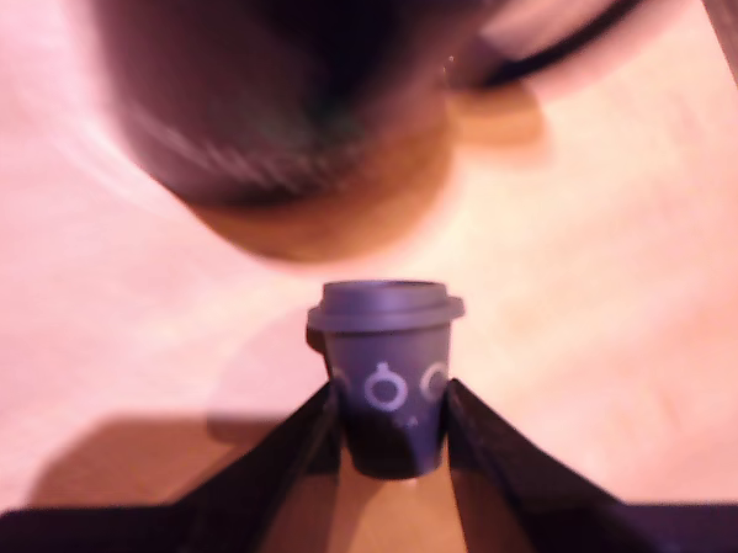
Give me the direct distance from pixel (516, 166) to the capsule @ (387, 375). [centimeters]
9.2 centimeters

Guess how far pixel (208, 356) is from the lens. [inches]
5.4 inches

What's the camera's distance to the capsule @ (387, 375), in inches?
4.4 inches

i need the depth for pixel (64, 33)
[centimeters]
13.9 centimeters

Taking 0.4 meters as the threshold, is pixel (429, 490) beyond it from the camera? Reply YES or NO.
NO

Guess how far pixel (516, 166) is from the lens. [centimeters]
17.3 centimeters

